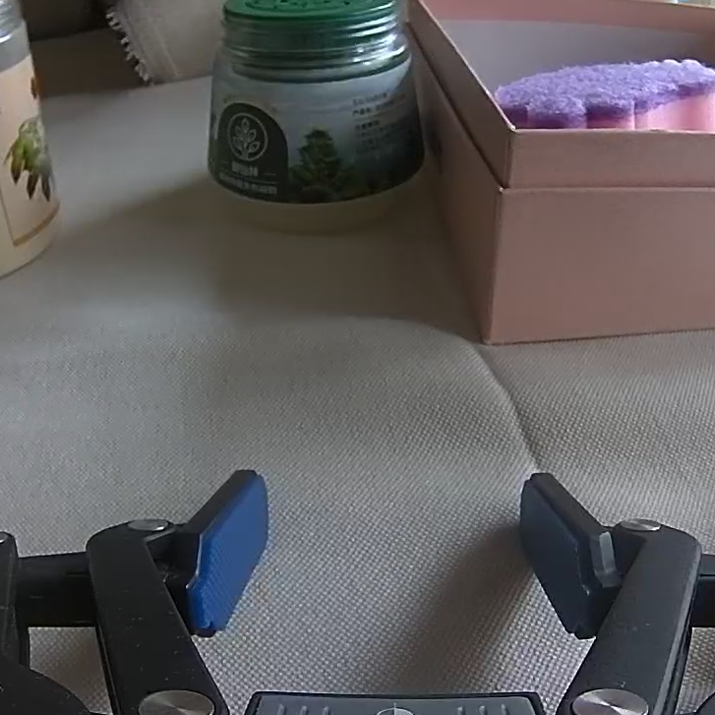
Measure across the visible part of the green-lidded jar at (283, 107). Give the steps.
Real size: about 7.5 cm
Endpoints: (211, 107), (415, 107)
Size in pixels = 415 - 211 = 204 px
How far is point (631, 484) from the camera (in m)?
0.174
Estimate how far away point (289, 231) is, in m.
0.272
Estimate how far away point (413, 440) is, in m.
0.187
